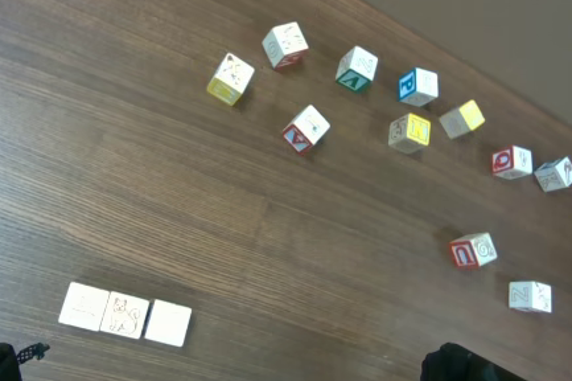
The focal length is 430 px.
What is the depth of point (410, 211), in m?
0.469
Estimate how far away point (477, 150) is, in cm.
52.3
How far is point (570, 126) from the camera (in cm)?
59.5
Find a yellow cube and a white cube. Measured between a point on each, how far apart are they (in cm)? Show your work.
Yellow cube: at (410, 127), depth ≈ 45.3 cm
White cube: at (556, 173), depth ≈ 52.7 cm
Offset in the image plane ≈ 21.9 cm
Depth offset = 52.7 - 45.3 = 7.4 cm
Straight-line distance = √(offset in the image plane² + depth offset²) = √(21.9² + 7.4²) = 23.1 cm
